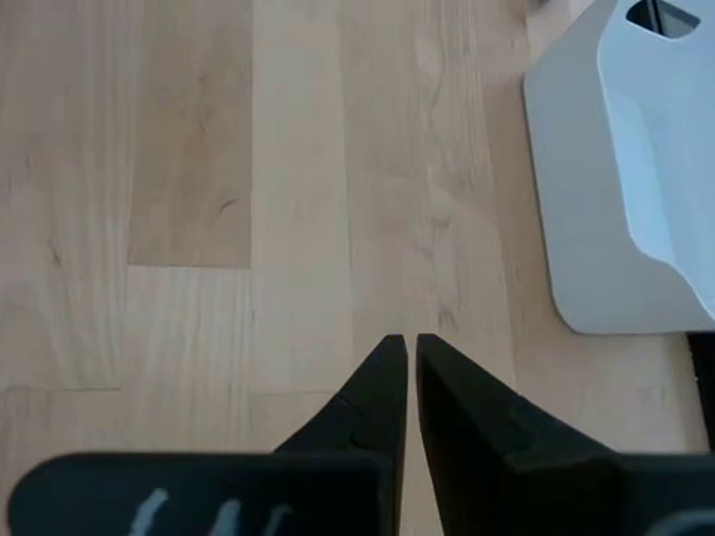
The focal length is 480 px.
> In terms of distance from the camera, by what margin does the surface at (x=405, y=164) exceed the surface at (x=26, y=103) (centimetres)?
About 7.3 centimetres.
> I'm trying to tell which is farther from the camera, the surface at (x=542, y=259) or the surface at (x=248, y=401).
The surface at (x=542, y=259).
> Which of these two is further from the camera: the surface at (x=66, y=115), the surface at (x=481, y=422)?
The surface at (x=66, y=115).
